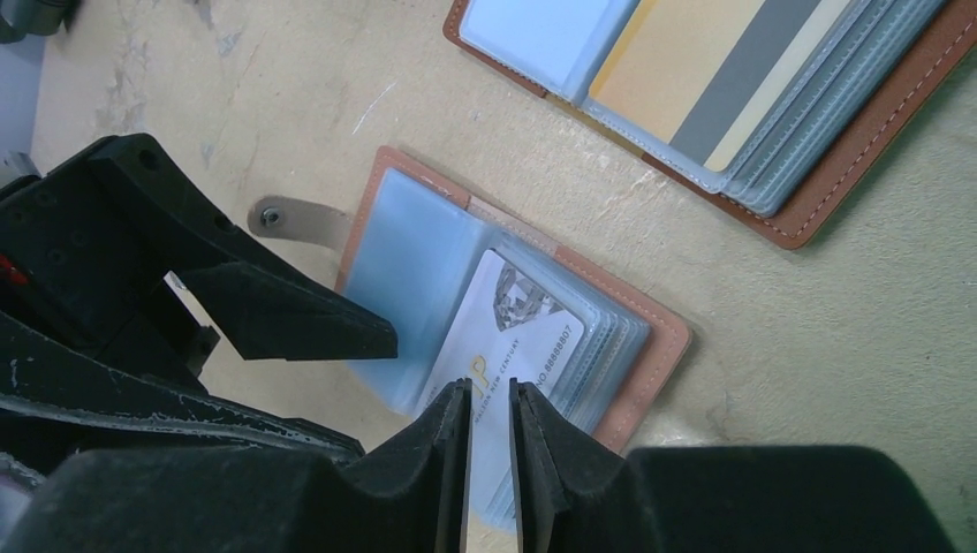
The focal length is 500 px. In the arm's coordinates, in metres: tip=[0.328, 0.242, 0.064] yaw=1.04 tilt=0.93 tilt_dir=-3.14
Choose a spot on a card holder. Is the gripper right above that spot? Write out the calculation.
Card holder: pixel (856, 133)
Going straight down, the gripper lands at: (537, 356)
Error right in the image: about 0.088 m
Error up in the image: about 0.067 m
Image right, in the arm's axes = (cos(yaw), sin(yaw)) = (cos(1.04), sin(1.04)) = (0.506, 0.862)
Image up, in the arm's axes = (-sin(yaw), cos(yaw)) = (-0.862, 0.506)
Move = error right * image right + error up * image up = 0.088 * (0.506, 0.862) + 0.067 * (-0.862, 0.506) = (-0.013, 0.110) m
Target = tip + move = (0.328, 0.242) + (-0.013, 0.110) = (0.315, 0.352) m
Length of the move = sqrt((-0.013)^2 + 0.110^2) = 0.111 m
Lined up (within 0.02 m)? 0.111 >= 0.02, so no
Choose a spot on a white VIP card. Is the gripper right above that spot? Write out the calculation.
White VIP card: pixel (514, 333)
Going straight down, the gripper lands at: (537, 356)
Error right in the image: about -0.011 m
Error up in the image: about 0.006 m
Image right, in the arm's axes = (cos(yaw), sin(yaw)) = (cos(1.04), sin(1.04)) = (0.506, 0.862)
Image up, in the arm's axes = (-sin(yaw), cos(yaw)) = (-0.862, 0.506)
Move = error right * image right + error up * image up = -0.011 * (0.506, 0.862) + 0.006 * (-0.862, 0.506) = (-0.011, -0.006) m
Target = tip + move = (0.328, 0.242) + (-0.011, -0.006) = (0.317, 0.236) m
Length of the move = sqrt((-0.011)^2 + (-0.006)^2) = 0.013 m
Lined up (within 0.02 m)? 0.013 < 0.02, so yes
